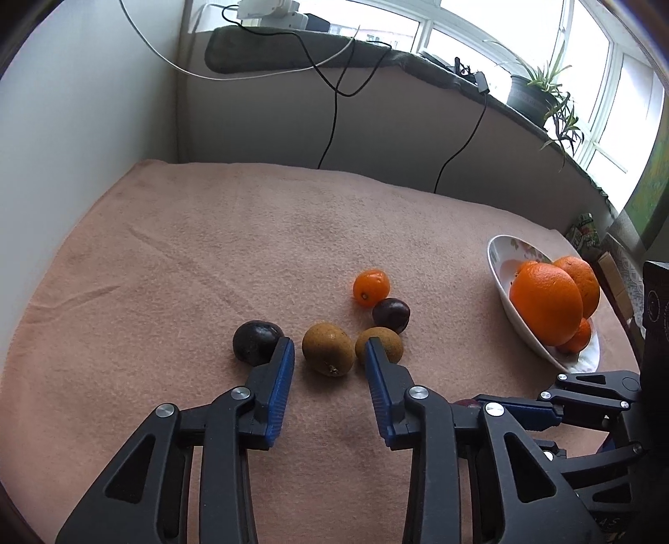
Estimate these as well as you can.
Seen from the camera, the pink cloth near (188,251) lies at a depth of 171mm.
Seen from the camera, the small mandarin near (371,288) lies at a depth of 164mm.
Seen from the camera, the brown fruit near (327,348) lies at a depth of 121mm.
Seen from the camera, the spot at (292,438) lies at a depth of 106mm.
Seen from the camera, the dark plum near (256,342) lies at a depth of 120mm.
